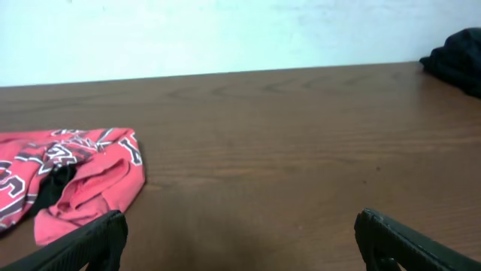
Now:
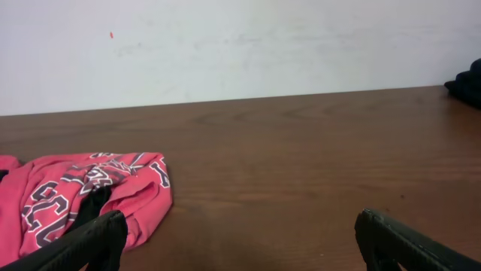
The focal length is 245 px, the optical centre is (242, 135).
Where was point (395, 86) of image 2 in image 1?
[373, 62]
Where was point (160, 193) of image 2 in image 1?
[131, 170]
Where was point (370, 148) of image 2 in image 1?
[348, 122]
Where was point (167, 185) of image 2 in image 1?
[138, 162]
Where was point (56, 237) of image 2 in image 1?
[13, 221]
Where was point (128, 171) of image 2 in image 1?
[94, 148]
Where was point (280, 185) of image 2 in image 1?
[259, 160]
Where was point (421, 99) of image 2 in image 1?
[397, 75]
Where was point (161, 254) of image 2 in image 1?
[134, 233]
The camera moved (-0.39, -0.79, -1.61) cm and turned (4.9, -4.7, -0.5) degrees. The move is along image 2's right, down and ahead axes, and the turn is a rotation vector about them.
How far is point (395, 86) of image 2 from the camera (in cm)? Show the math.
Match in image 1: (373, 62)
Lens distortion: small
With the camera's turn undone = (373, 62) rotated by (-4.9, 4.7, 0.5) degrees = (397, 83)
Shift in y = 83 - 86 = -3 px, too small to triangulate
Depth ≈ 65.9 cm
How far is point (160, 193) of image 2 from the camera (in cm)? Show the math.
Match in image 1: (131, 170)
Lens distortion: small
With the camera's turn undone = (131, 170) rotated by (-4.9, 4.7, 0.5) degrees = (153, 189)
Shift in x = 153 - 160 = -7 px, too small to triangulate
Depth ≈ 30.6 cm
